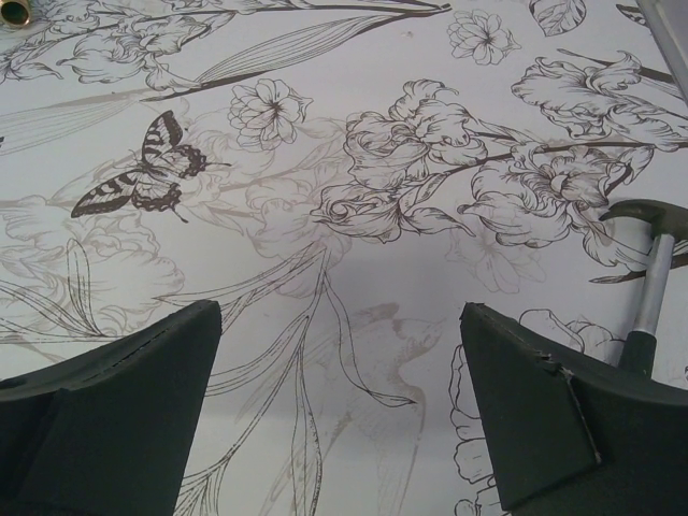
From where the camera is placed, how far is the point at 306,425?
19.2 cm

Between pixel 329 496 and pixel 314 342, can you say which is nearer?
pixel 329 496

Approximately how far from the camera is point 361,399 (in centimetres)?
19.8

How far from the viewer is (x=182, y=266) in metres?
0.225

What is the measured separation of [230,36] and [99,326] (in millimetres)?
229

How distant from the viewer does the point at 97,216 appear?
0.780 ft

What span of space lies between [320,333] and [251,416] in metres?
0.050

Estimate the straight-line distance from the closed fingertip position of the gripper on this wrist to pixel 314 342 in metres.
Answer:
0.065

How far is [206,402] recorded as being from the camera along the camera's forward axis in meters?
0.195

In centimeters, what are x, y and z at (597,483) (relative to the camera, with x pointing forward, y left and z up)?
(7.1, -4.3, -3.8)

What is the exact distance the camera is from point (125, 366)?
0.086 metres

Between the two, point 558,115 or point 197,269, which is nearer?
point 197,269

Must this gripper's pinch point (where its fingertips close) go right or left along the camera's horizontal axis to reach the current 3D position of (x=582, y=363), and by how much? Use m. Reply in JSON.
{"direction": "right", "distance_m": 0.056}

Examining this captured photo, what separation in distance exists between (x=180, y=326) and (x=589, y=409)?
0.316 feet

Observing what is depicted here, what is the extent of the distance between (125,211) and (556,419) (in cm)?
23.8

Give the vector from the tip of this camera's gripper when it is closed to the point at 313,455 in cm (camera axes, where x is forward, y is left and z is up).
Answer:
(3.7, 0.9, -6.8)

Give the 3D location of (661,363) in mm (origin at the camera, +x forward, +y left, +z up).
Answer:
(210, -158, -52)

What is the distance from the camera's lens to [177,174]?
0.253 meters

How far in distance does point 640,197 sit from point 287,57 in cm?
25.2

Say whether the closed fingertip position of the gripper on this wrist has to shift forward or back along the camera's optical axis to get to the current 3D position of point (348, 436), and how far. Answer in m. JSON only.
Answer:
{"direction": "forward", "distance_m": 0.041}

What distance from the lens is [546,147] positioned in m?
0.272

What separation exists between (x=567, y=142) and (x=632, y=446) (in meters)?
0.259

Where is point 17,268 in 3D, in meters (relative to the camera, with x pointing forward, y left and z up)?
(0.222, 0.175, -0.004)

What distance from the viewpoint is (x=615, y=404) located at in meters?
0.066

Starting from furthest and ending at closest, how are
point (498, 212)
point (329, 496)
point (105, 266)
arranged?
point (498, 212) → point (105, 266) → point (329, 496)

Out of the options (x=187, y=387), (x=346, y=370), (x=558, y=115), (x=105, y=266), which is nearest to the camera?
(x=187, y=387)

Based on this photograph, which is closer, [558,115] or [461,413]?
[461,413]
